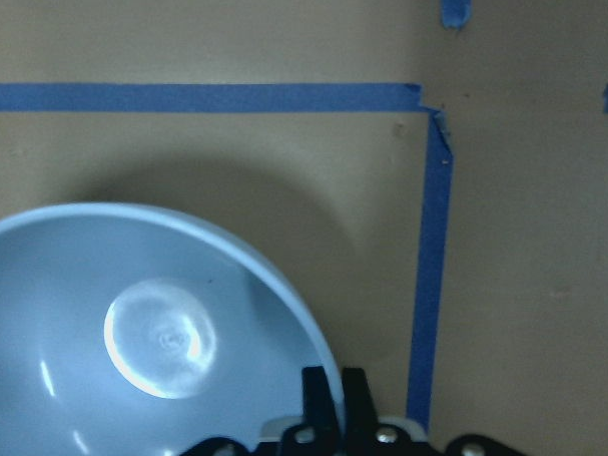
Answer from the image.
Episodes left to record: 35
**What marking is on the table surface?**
strips of blue tape

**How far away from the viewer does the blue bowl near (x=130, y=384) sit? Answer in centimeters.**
19.0 centimetres

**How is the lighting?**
The lighting is rather dim, with soft shadows and a few bright reflections.

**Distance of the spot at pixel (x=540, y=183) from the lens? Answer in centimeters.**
17.0 centimetres

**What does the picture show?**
A gripper is at the rim of a light blue bowl on a greyish-tan surface marked with blue tape.

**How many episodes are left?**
There are 35 episodes left to record.

